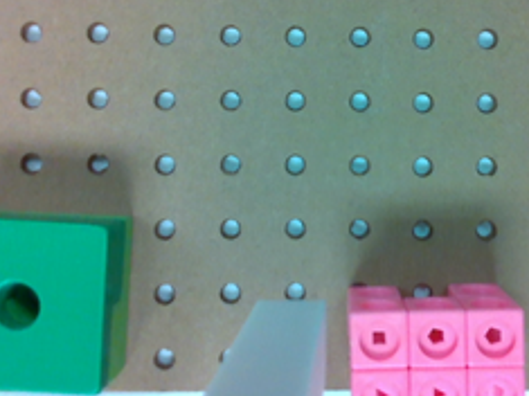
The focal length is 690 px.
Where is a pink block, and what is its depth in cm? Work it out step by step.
Position in the image: (437, 318)
Opposite edges: (434, 298), (434, 367)
Size in pixels = 367 − 298 = 69 px
Physical size ≈ 2.4 cm
Depth = focal length × physical size ÷ size in pixels = 690 × 2.4 ÷ 69 = 24.0 cm
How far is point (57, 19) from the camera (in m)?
0.27
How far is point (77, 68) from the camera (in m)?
0.27
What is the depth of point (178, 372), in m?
0.27
